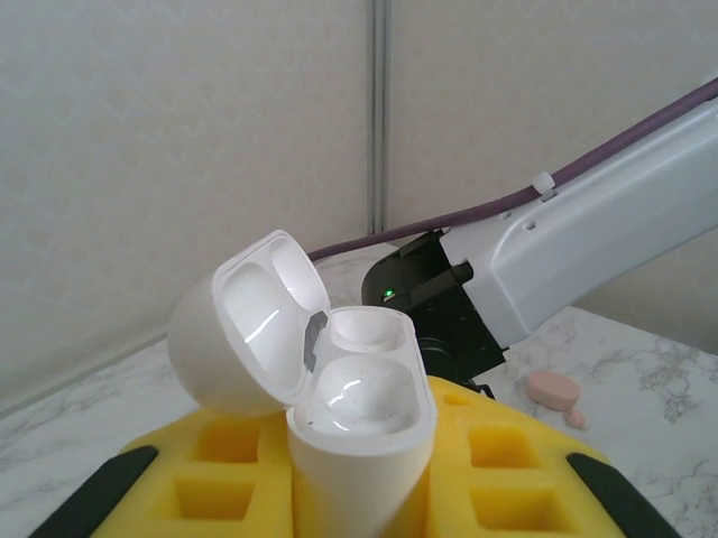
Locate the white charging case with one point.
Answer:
(361,432)

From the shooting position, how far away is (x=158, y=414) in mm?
526

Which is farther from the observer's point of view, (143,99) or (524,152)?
(524,152)

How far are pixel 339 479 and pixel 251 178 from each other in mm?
721

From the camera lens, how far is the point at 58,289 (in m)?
0.56

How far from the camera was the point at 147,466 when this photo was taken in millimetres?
62

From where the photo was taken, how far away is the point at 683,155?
0.624 feet

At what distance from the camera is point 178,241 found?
2.190 ft

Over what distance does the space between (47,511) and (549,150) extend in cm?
81.9

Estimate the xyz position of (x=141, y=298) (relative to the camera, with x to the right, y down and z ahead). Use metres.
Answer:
(-0.318, 0.044, 0.650)

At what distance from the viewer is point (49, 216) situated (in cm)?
52.1

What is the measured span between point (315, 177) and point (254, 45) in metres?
0.26

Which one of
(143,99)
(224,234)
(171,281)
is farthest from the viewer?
(224,234)

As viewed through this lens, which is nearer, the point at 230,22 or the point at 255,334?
the point at 255,334

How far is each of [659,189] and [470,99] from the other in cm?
65.6

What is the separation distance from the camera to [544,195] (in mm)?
216

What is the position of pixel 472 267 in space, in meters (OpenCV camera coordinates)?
(0.057, -0.001, 0.213)

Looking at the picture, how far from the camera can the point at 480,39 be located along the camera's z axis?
0.74 metres
